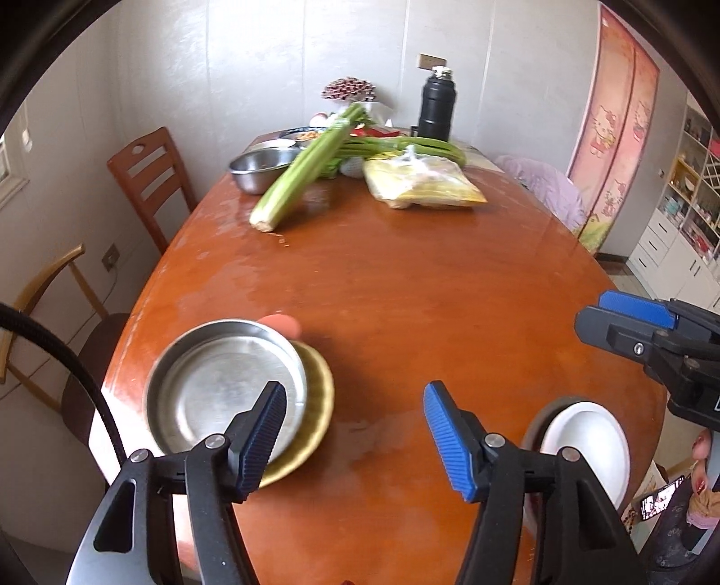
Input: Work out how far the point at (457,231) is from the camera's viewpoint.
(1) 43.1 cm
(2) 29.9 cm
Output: (1) 43.1 cm
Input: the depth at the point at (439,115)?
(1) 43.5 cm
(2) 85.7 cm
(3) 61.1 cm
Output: (3) 61.1 cm
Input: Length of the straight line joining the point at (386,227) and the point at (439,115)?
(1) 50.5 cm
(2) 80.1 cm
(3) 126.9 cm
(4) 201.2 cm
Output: (1) 50.5 cm
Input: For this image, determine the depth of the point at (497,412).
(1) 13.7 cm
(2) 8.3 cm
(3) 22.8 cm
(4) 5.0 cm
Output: (3) 22.8 cm
